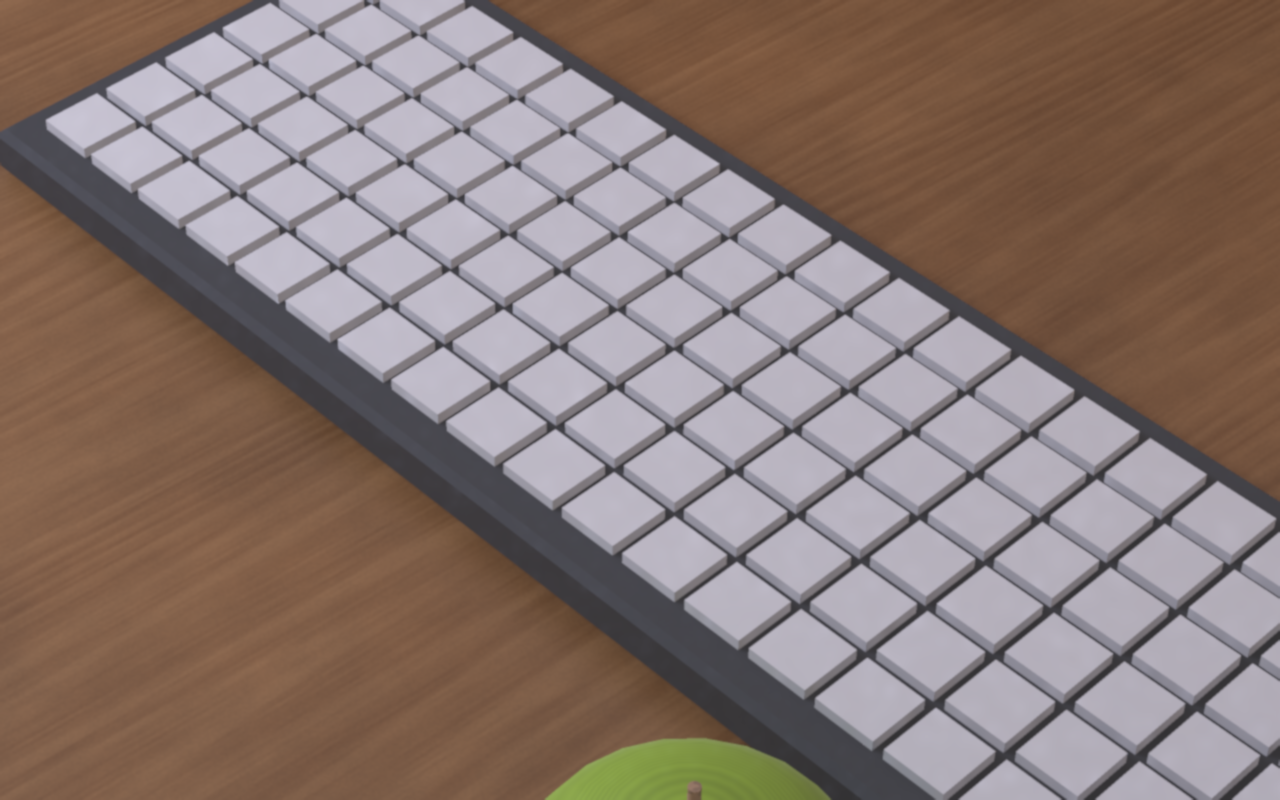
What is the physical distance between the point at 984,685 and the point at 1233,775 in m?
0.054

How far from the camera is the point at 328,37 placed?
764 millimetres

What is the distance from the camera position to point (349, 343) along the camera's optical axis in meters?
0.674

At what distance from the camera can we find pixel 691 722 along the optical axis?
615 mm

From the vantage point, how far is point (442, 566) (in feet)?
2.121

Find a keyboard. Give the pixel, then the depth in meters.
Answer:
(694, 405), 0.661 meters

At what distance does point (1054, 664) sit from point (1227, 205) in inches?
7.23

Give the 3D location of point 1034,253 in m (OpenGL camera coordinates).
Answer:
(0.099, 0.037, -0.727)

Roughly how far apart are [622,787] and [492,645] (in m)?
0.116

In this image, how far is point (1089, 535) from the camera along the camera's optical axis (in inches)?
24.90

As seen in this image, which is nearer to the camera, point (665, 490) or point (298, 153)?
point (665, 490)

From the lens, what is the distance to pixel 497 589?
64.2 cm

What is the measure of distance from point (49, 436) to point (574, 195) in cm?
14.2

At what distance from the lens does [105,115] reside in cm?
73.5

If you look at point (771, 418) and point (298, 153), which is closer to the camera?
point (771, 418)

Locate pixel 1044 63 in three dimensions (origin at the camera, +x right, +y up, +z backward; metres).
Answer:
(0.109, 0.091, -0.785)

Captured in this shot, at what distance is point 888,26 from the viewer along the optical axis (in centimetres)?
79.6

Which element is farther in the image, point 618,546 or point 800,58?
point 800,58
